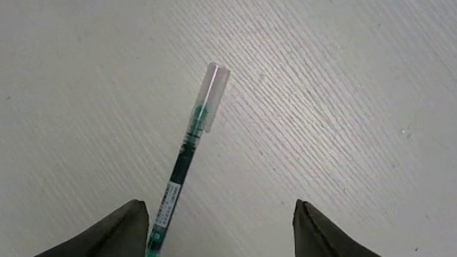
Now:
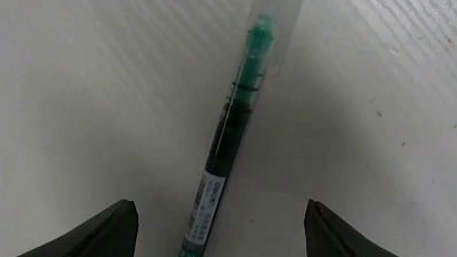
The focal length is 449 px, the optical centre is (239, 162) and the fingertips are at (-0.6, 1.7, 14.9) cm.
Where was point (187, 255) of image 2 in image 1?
[155, 234]
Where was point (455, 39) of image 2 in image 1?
[293, 116]
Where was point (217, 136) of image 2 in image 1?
[177, 161]
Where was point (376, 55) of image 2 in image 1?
[257, 123]
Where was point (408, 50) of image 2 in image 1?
[272, 121]
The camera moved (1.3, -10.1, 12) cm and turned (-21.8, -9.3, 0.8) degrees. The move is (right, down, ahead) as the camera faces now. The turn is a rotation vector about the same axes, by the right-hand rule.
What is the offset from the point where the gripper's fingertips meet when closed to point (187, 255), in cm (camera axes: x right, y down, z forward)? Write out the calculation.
Same point in image 1: (155, 234)
Lens distortion: small
Corrected for the turn = (155, 234) rotated by (21.8, 9.3, -0.8) degrees = (229, 61)
Shift in y = 61 - 255 = -194 px
Pixels from centre = 61 - 162 = -101 px
Depth = (focal length * move down - pixels from centre * move ahead) / shift = (449 * (-10.1) - (-101) * 12) / (-194) = (-4534.9 - (-1212)) / (-194) = -3322.9 / (-194) = 17.1 cm
Right of the camera = (x - centre x) * depth / focal length = (187 - 239) * 17.1 / 449 = -2.0 cm
Down from the camera = (y - centre y) * depth / focal length = (255 - 162) * 17.1 / 449 = 3.5 cm
From the fingertips = (right, down, depth) - fingertips = (-2.0, 3.5, 17.1) - (-0.6, 1.7, 14.9) = (-1.4, 1.8, 2.2) cm
Would the fingertips close on that exact spot? no
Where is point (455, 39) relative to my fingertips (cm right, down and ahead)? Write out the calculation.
Same point in image 1: (293, 116)
Lens distortion: small
Corrected for the turn = (293, 116) rotated by (21.8, 9.3, -0.8) degrees = (380, -81)
Shift in y = -81 - 39 = -120 px
Pixels from centre = -81 - 162 = -243 px
Depth = (focal length * move down - pixels from centre * move ahead) / shift = (449 * (-10.1) - (-243) * 12) / (-120) = (-4534.9 - (-2916)) / (-120) = -1618.9 / (-120) = 13.5 cm
Right of the camera = (x - centre x) * depth / focal length = (455 - 239) * 13.5 / 449 = 6.5 cm
Down from the camera = (y - centre y) * depth / focal length = (39 - 162) * 13.5 / 449 = -3.7 cm
From the fingertips = (right, down, depth) - fingertips = (6.5, -3.7, 13.5) - (-0.6, 1.7, 14.9) = (7.1, -5.4, -1.4) cm
Would the fingertips close on that exact spot? no
